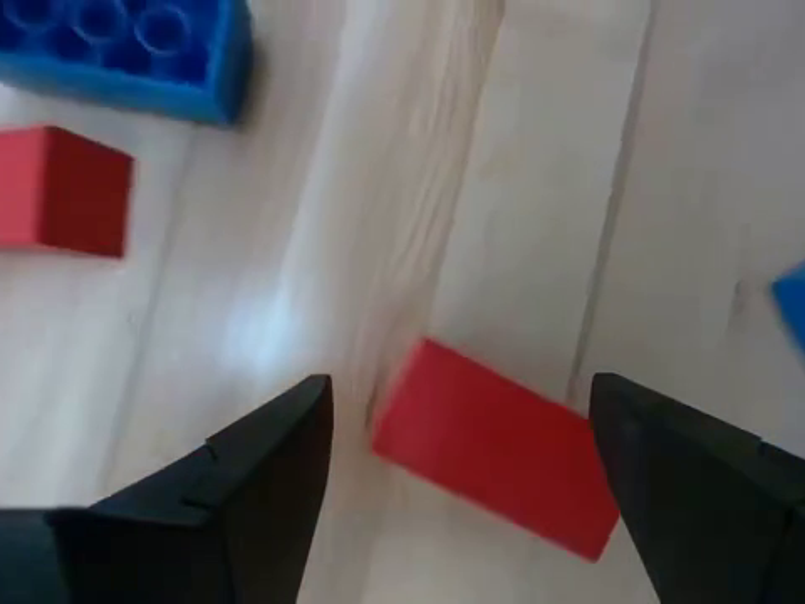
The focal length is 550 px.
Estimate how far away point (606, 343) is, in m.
0.16
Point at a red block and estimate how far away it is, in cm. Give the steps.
Pixel: (495, 445)
Opposite edges: (478, 506), (534, 393)
Size in the image = √((534 - 478)² + (506 - 393)²) = 126 px
Real size ≈ 2.9 cm
Depth = focal length × real size / size in the image = 550 × 2.9 / 126 = 12.7 cm
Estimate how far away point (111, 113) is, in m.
0.15
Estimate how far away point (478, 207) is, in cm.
15.6
